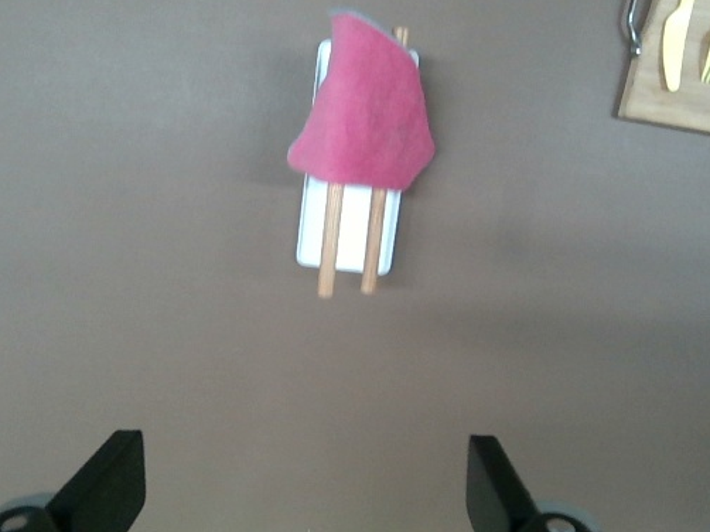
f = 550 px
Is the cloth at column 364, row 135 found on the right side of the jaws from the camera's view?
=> yes
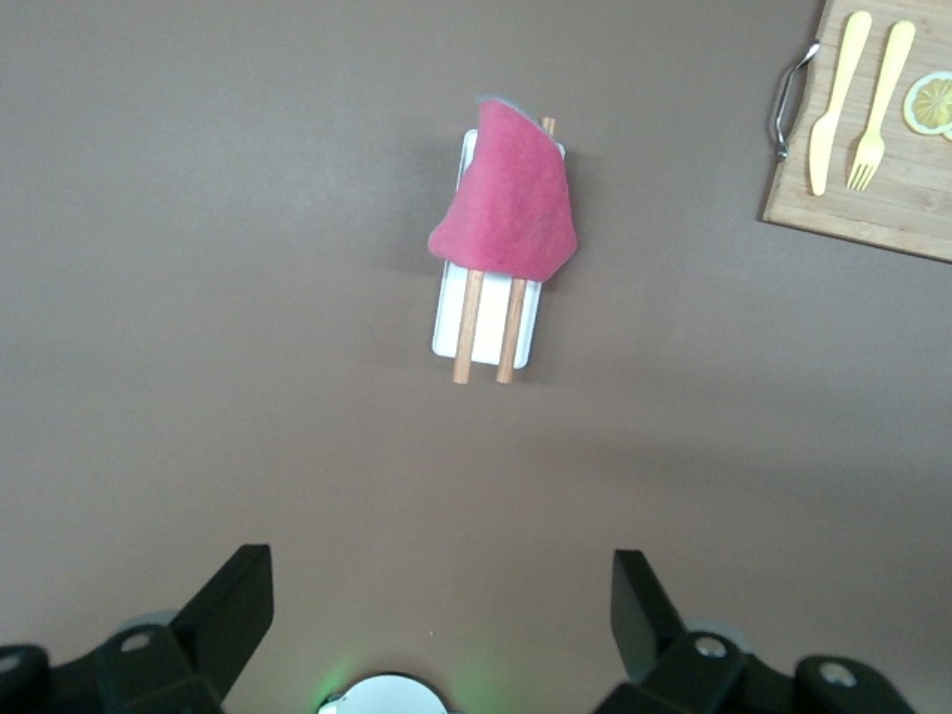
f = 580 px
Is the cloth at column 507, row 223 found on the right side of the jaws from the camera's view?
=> yes
